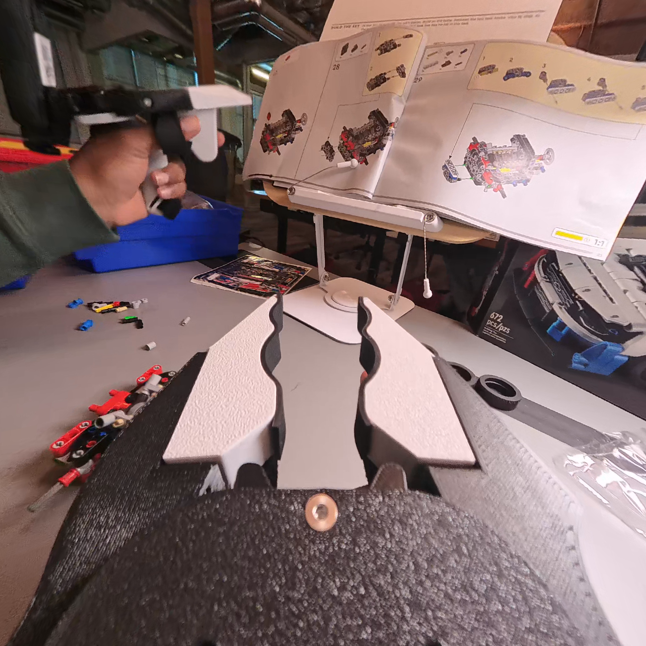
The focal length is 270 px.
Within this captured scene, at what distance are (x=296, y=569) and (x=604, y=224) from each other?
387 mm

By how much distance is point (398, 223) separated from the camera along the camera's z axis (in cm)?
33.6

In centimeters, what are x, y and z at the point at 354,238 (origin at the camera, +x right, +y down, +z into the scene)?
(42.7, -115.2, 367.6)

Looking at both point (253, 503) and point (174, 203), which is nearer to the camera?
point (253, 503)

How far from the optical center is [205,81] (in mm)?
3641

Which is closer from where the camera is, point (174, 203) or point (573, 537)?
point (573, 537)

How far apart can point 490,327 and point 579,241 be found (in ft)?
0.528

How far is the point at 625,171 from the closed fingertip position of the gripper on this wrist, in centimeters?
34.2

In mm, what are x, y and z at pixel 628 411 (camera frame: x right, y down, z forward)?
(349, 101, 310)

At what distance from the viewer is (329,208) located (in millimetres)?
366

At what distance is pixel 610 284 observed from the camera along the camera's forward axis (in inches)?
11.74

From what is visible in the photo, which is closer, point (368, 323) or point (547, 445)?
point (368, 323)

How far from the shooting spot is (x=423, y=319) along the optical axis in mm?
456

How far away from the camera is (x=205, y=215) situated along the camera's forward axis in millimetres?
523

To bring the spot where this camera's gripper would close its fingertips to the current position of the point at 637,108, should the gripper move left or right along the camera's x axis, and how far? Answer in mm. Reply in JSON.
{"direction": "right", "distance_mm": 305}

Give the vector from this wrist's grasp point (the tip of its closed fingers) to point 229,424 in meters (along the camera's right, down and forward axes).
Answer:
(-0.024, 0.041, -0.083)

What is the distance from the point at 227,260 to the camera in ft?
1.915

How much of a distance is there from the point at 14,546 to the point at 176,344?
19.3 cm

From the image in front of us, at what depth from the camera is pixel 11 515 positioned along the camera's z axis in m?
0.156

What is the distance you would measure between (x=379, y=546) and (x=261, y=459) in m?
0.038

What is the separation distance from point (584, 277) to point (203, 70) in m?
4.983

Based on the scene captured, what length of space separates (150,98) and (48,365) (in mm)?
260

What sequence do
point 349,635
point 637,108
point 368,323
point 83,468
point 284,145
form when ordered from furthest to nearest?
point 284,145, point 637,108, point 83,468, point 368,323, point 349,635

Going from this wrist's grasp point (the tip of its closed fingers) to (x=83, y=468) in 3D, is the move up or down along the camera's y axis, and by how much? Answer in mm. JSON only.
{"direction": "down", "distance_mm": 105}

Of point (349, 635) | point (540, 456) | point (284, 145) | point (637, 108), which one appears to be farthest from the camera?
point (284, 145)

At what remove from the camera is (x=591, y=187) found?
273 millimetres

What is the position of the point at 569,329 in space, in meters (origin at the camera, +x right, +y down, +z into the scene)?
(0.304, 0.008, 0.334)
